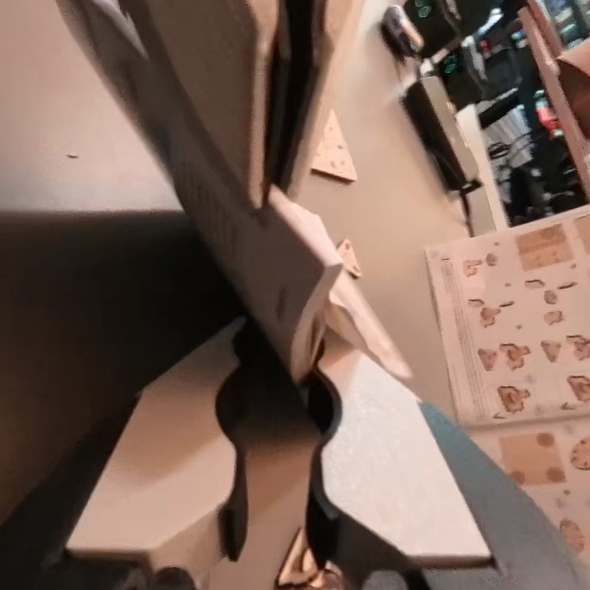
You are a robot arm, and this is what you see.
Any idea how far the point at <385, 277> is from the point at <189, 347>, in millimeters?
202 mm.
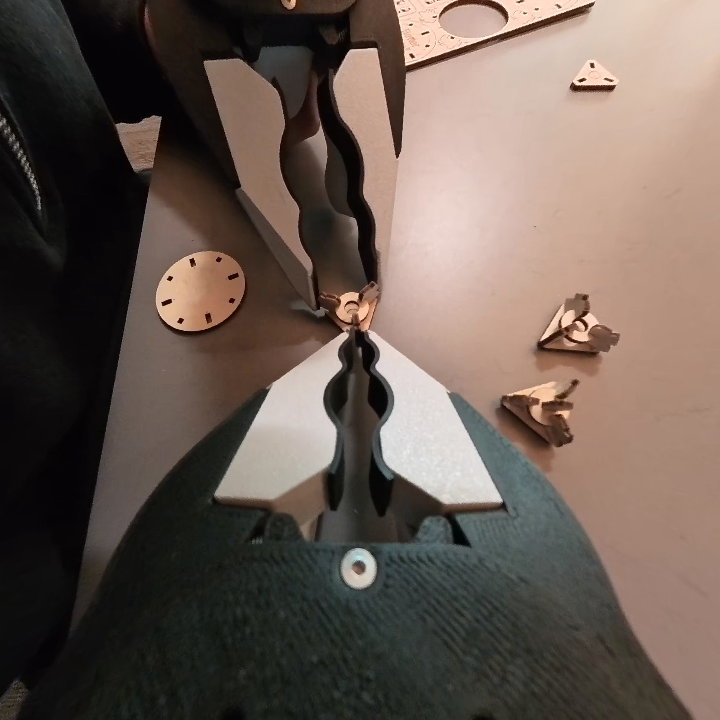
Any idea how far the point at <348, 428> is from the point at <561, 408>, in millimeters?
94 mm.
